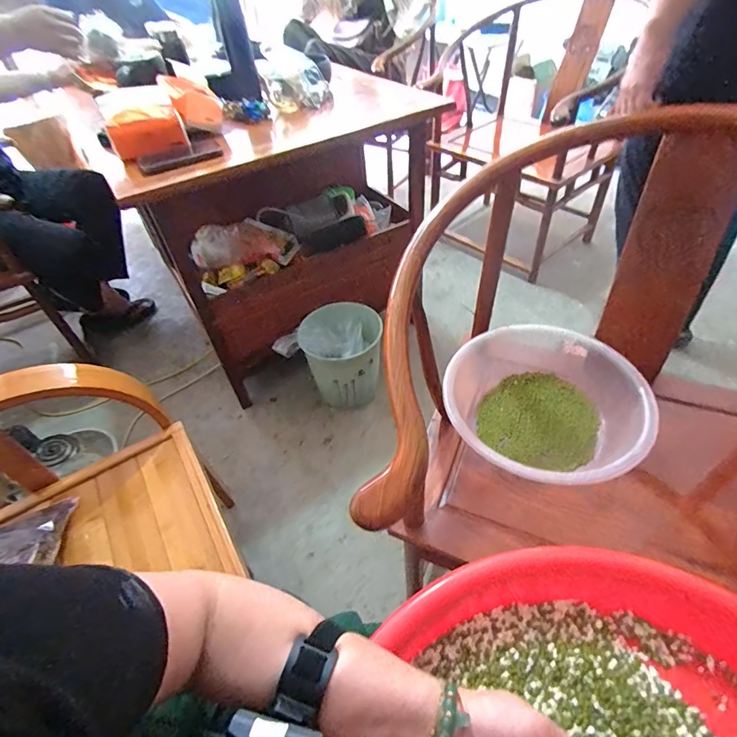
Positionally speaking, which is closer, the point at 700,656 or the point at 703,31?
the point at 700,656

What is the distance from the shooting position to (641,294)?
702 millimetres

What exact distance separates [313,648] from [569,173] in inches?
59.91

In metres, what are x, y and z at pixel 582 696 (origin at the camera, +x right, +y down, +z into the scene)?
(0.196, 0.299, 0.388)

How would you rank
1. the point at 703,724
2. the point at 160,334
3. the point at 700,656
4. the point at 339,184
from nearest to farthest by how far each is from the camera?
the point at 703,724, the point at 700,656, the point at 339,184, the point at 160,334

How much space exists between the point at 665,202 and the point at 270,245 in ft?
2.917

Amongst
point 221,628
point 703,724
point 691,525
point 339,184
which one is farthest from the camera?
point 339,184

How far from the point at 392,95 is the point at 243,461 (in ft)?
3.791

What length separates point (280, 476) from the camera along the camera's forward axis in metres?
1.153

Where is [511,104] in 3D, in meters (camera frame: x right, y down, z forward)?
(0.750, -1.384, 2.228)

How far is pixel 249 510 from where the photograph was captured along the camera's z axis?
1098 mm

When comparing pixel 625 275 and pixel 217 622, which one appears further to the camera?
pixel 625 275

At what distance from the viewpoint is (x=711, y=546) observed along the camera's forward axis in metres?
0.566

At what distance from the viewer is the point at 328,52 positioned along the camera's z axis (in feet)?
5.266

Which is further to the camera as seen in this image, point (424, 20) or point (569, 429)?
point (424, 20)

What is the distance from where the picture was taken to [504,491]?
2.154 feet

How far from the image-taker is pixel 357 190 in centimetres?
131.3

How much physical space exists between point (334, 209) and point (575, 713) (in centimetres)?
113.9

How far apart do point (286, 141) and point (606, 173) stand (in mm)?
1159

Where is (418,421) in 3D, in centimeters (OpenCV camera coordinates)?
(5.4, 5.8, 46.3)

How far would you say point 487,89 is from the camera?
7.967 feet

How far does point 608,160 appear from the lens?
1.469m

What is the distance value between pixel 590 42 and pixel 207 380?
164.6cm
